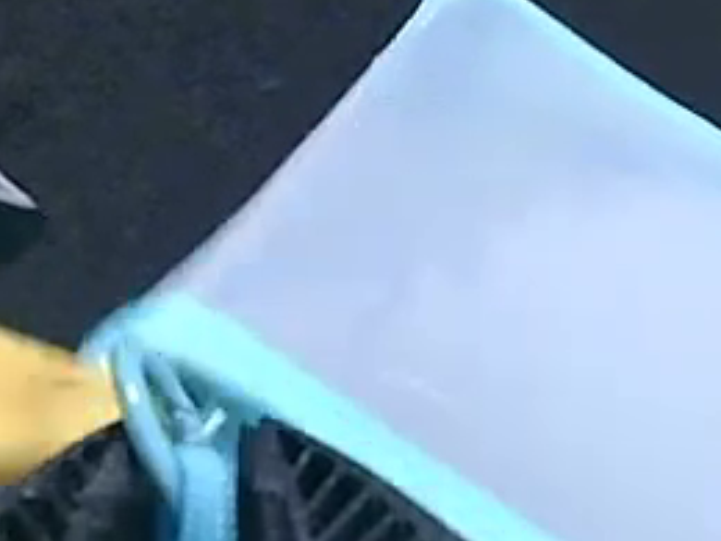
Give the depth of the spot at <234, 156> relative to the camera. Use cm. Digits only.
31.2
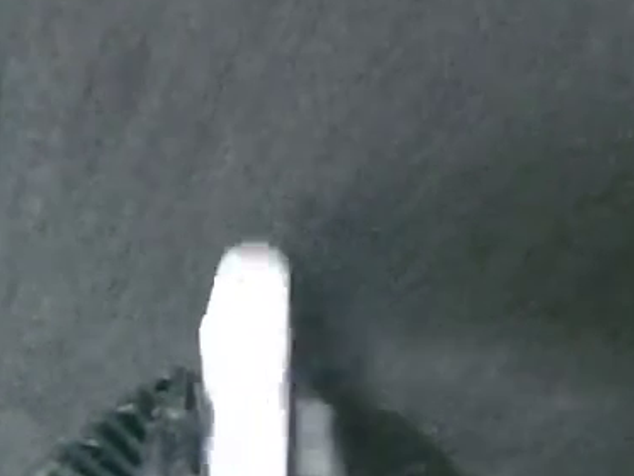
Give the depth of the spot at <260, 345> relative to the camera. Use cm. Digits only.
11.9
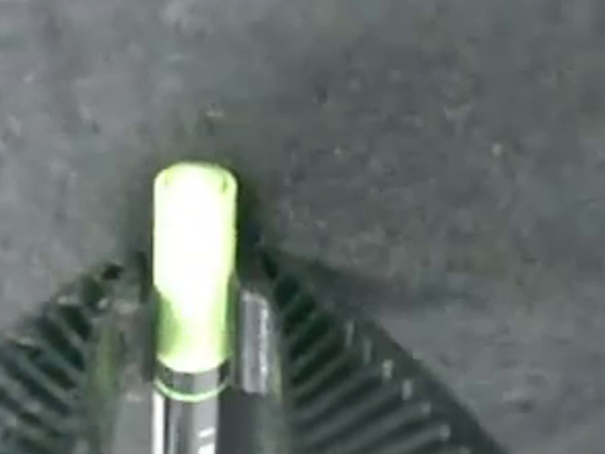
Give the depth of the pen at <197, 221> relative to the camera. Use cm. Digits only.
11.1
